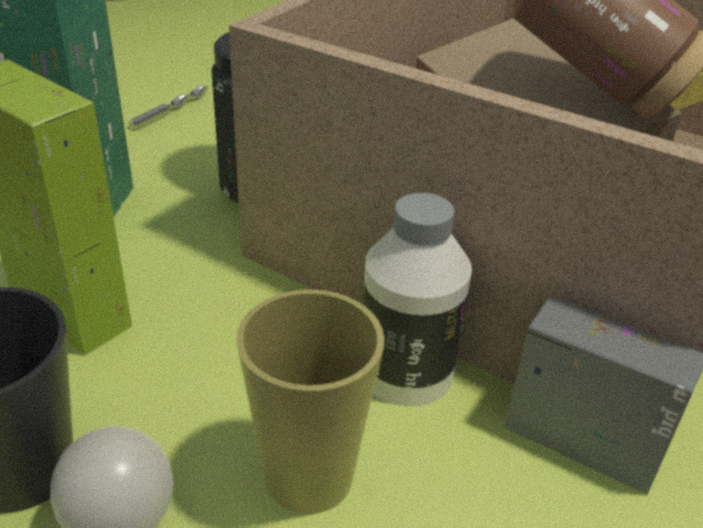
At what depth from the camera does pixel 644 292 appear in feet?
1.27

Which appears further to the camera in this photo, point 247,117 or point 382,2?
point 382,2

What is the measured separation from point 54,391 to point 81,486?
0.05 metres

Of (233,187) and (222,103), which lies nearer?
(222,103)

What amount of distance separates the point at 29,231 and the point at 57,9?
0.14m

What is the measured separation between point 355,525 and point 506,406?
4.76 inches

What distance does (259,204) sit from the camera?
519 millimetres

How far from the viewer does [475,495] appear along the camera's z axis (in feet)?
1.32

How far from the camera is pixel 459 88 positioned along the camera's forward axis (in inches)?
15.54

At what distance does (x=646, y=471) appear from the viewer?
15.79 inches

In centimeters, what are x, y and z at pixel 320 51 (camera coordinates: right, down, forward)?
(-1.7, -11.8, 42.8)

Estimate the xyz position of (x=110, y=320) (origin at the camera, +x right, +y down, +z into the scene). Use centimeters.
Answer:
(-15.0, 3.5, 47.4)

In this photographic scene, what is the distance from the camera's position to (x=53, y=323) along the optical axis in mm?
370

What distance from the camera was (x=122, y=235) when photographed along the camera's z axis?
0.57 meters

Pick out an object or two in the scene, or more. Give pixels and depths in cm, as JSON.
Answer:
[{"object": "ball", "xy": [112, 481], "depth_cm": 33.7}, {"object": "box", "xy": [601, 392], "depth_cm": 39.1}, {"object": "jar", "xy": [624, 45], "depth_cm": 48.2}]

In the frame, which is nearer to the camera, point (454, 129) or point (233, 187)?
point (454, 129)

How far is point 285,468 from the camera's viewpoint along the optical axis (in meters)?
0.36

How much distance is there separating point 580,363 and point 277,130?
0.733ft
